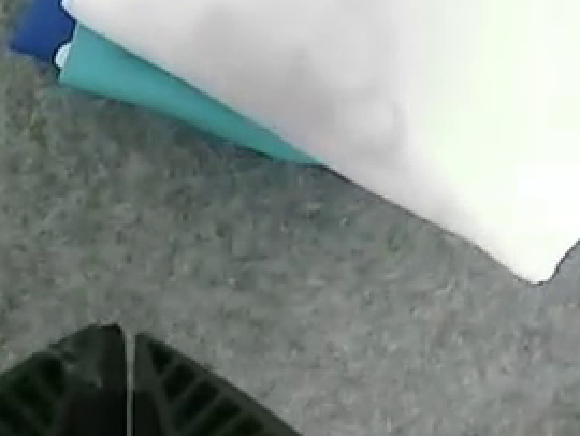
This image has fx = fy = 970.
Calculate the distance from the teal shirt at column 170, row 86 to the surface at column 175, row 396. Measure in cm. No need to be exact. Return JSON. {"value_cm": 13}
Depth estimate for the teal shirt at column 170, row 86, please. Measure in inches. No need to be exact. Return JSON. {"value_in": 9}
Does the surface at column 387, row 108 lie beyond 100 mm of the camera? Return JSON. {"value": true}
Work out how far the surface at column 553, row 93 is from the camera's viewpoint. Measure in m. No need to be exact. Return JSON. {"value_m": 0.24}
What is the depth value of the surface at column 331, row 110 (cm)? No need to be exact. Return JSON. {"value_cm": 23}
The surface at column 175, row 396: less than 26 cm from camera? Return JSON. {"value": true}
